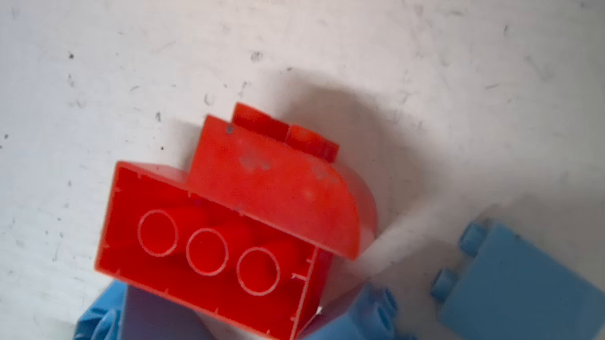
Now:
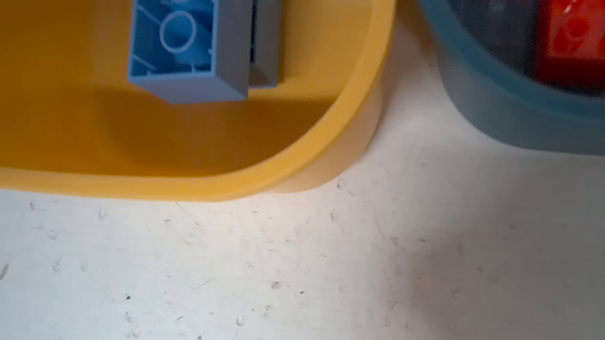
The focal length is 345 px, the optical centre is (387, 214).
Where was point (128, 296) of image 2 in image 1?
[72, 55]
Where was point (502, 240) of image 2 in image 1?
[566, 22]
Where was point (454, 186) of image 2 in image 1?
out of view
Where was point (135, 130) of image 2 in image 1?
out of view
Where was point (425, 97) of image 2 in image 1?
out of view
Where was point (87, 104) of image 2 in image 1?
out of view
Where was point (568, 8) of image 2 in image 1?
out of view
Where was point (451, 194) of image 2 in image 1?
out of view
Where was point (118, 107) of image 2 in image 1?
out of view
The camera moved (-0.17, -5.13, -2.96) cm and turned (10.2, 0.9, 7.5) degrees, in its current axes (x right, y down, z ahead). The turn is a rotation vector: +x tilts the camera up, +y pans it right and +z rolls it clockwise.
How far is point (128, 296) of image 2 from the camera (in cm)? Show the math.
Same point in image 1: (72, 55)
Lens distortion: small, but non-square pixels can throw off triangulation
Depth by eye ≈ 15.8 cm
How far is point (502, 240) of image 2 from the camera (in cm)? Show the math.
Same point in image 1: (566, 22)
Lens distortion: small, but non-square pixels can throw off triangulation
Depth by eye ≈ 14.2 cm
